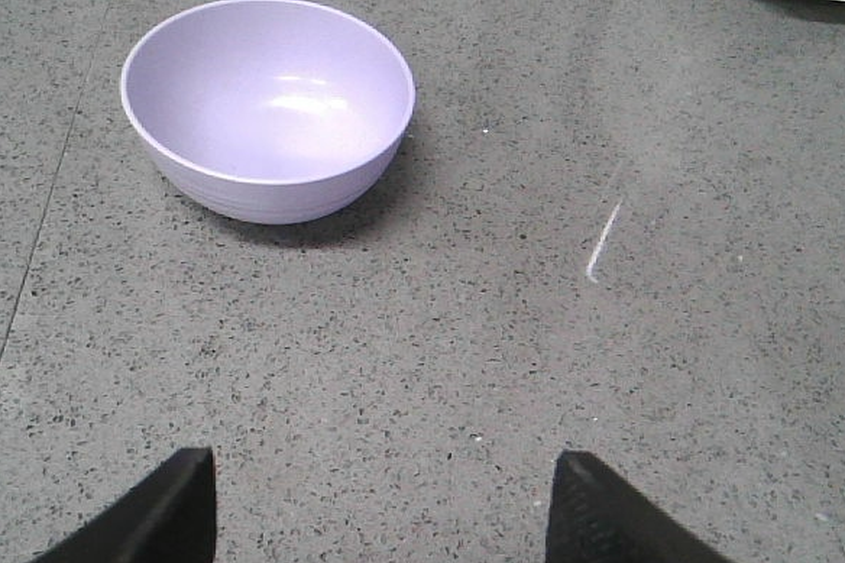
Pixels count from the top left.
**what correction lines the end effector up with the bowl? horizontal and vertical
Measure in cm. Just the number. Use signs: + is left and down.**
(+6.1, -4.0)

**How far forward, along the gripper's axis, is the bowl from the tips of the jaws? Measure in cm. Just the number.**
30.2

